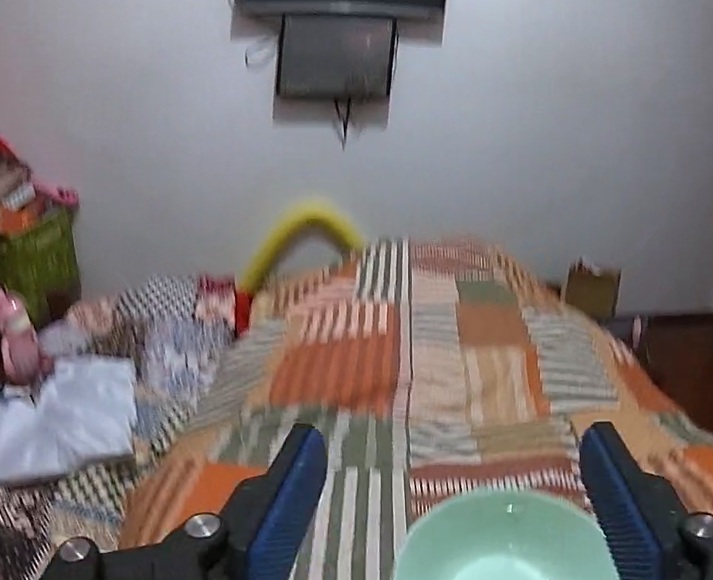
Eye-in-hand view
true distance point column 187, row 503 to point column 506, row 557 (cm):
30.4
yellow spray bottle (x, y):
Yellow spray bottle not found
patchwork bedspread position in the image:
column 378, row 368
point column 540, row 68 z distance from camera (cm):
159.8
